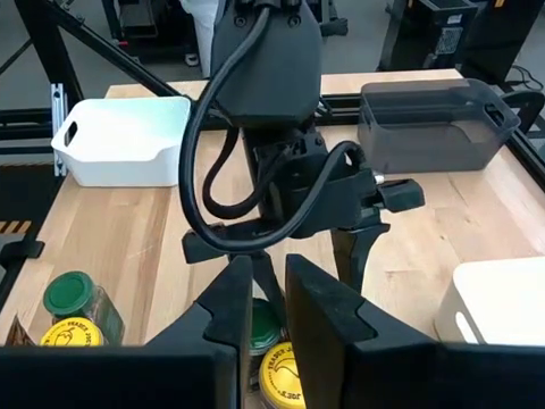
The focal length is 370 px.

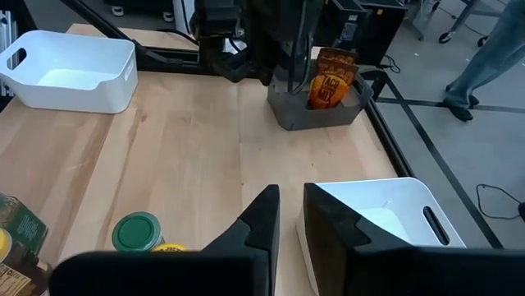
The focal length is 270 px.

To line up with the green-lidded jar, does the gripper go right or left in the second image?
left
